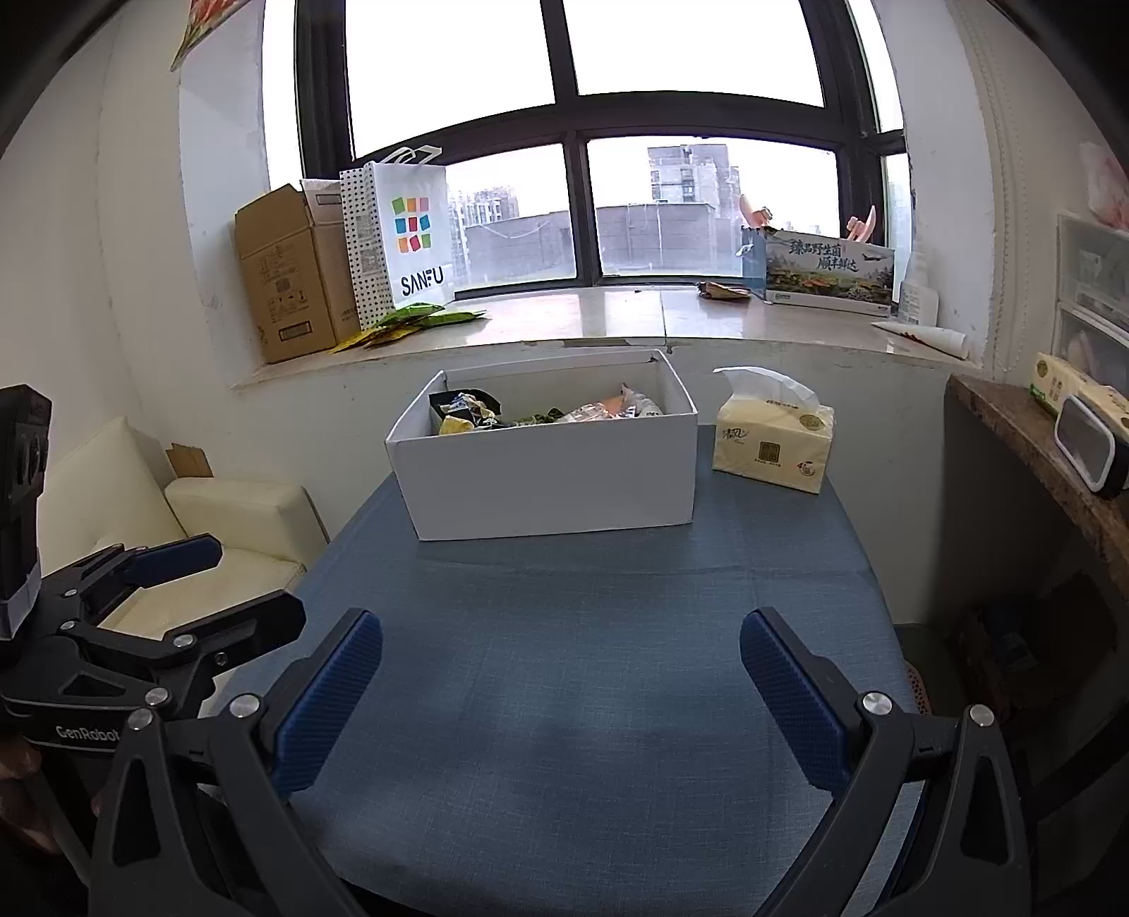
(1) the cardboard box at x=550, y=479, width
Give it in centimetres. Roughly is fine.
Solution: ~28 centimetres
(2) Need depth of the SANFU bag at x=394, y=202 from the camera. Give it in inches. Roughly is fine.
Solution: ~30 inches
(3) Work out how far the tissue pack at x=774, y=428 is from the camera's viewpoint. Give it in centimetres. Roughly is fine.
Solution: ~42 centimetres
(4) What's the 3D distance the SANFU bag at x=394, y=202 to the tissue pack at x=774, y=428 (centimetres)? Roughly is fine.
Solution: ~90 centimetres
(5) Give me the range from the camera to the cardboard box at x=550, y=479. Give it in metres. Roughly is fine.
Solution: ~0.40 metres
